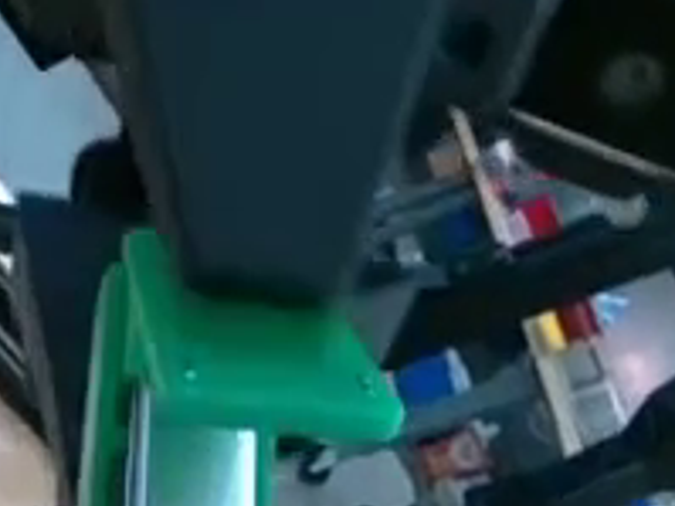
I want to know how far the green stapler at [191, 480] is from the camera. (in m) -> 0.096
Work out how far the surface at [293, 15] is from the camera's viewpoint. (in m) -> 0.088
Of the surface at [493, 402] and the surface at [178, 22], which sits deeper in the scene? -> surface at [493, 402]
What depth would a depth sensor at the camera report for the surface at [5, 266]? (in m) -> 0.667
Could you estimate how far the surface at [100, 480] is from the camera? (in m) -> 0.097
